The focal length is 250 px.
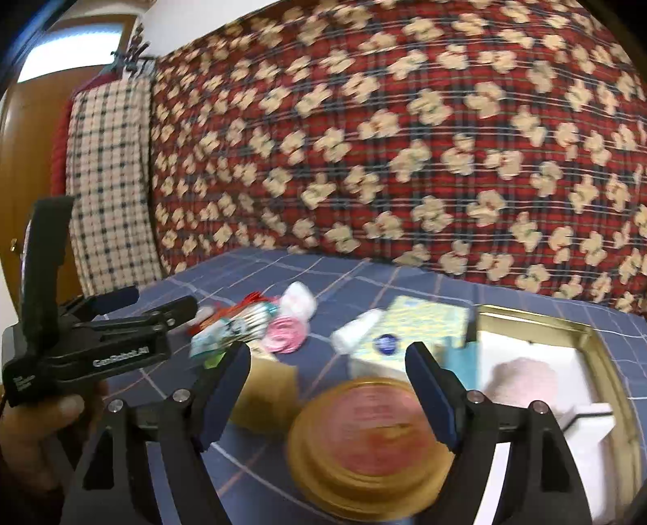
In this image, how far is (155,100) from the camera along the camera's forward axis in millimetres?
692

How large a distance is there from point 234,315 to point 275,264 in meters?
0.29

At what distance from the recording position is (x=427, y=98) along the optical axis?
0.35 meters

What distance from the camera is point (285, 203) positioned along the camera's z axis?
573mm

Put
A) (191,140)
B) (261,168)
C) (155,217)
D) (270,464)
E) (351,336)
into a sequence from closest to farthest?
(270,464), (351,336), (261,168), (191,140), (155,217)

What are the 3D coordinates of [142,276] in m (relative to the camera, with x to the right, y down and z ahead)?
(-0.757, 0.044, 0.844)

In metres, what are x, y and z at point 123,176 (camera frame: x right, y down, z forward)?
(-0.782, -0.353, 0.702)

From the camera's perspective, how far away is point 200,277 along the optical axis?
1.643ft

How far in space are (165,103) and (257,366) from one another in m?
1.03

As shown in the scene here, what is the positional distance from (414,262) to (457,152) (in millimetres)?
241

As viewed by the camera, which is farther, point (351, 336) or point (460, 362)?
point (351, 336)

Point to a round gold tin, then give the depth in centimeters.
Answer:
(369,441), 12.1 centimeters

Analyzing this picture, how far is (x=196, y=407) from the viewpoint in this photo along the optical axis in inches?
2.50

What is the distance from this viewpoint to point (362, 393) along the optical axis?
0.16 m

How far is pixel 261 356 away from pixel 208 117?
69.9 cm

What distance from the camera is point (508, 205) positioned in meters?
0.36

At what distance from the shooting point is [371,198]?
1.570ft
